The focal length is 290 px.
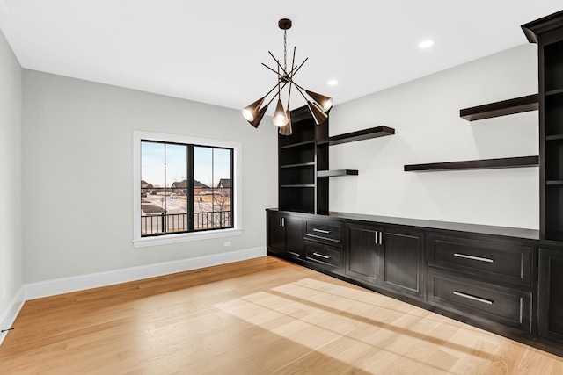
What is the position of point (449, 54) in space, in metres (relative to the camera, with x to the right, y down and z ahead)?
(1.75, -1.39, 2.99)

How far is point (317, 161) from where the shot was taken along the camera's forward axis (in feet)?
15.5

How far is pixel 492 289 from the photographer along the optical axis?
8.37 feet

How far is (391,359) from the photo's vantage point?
215 centimetres

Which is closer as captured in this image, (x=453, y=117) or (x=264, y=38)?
(x=264, y=38)

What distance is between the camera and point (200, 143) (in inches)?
182

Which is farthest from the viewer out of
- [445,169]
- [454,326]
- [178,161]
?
[178,161]

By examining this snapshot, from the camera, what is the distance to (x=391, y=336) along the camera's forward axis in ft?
8.11

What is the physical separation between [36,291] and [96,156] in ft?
5.66

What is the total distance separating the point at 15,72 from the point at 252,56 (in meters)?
2.49

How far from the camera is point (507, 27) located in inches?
98.9

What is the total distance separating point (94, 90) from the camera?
12.3 ft

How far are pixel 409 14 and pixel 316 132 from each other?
2.50 m

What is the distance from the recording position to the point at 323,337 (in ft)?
8.07

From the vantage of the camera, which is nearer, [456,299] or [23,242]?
[456,299]

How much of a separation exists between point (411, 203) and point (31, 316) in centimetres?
443

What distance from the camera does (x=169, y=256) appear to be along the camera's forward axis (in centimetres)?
434

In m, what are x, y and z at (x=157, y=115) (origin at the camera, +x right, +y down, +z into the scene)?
(-1.83, -1.06, 4.23)

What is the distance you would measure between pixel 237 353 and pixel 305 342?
0.56 m

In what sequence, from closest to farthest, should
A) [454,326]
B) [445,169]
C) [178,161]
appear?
[454,326]
[445,169]
[178,161]

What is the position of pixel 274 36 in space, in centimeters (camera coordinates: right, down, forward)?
(-6, -139, 264)

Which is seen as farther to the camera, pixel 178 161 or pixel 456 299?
pixel 178 161

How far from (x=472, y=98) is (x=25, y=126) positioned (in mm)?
5081
